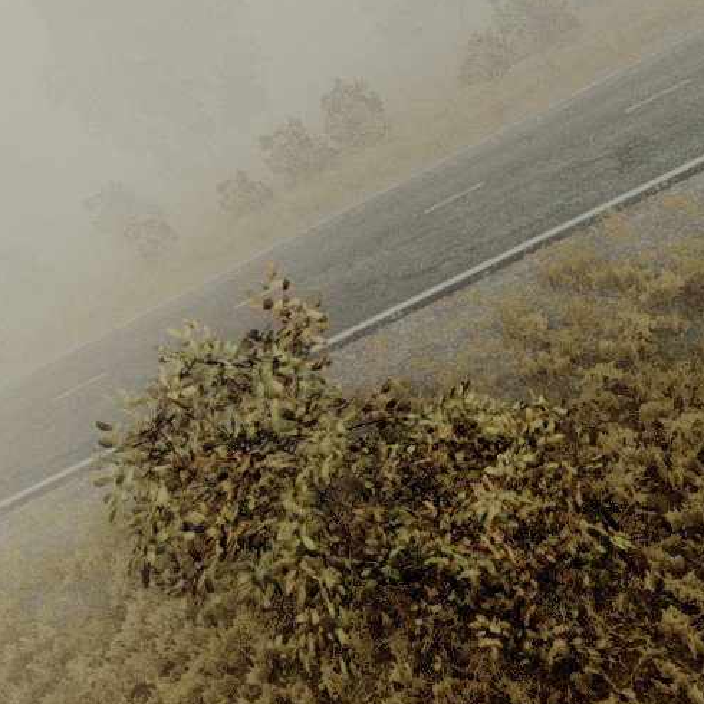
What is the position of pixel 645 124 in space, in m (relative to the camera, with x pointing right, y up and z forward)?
(7.08, 5.51, 11.26)

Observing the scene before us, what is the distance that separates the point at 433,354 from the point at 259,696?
5559 millimetres

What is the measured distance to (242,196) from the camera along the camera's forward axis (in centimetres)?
2031

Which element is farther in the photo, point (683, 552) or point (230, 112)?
point (230, 112)

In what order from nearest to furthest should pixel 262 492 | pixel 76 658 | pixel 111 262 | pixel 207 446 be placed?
pixel 207 446 → pixel 262 492 → pixel 76 658 → pixel 111 262

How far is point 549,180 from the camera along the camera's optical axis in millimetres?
11067

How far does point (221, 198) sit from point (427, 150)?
463 inches

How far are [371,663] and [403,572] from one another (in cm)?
99

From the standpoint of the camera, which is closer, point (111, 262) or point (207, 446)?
point (207, 446)

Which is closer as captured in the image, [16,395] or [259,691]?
[259,691]

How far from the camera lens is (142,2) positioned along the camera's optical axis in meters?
31.5

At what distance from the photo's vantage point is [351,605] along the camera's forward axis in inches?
167

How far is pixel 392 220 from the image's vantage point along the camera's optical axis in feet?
42.6

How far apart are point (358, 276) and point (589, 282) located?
5.15 metres

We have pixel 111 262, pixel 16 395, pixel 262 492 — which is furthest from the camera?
pixel 111 262

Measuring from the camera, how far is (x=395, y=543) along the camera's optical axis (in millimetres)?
4074

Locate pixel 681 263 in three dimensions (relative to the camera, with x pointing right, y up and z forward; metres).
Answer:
(5.32, 1.43, 7.55)

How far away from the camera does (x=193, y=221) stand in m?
24.0

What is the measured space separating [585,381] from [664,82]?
1122 centimetres

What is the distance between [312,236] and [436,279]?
6262 millimetres

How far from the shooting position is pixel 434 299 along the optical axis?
9485 millimetres

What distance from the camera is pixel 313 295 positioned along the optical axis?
11418 millimetres
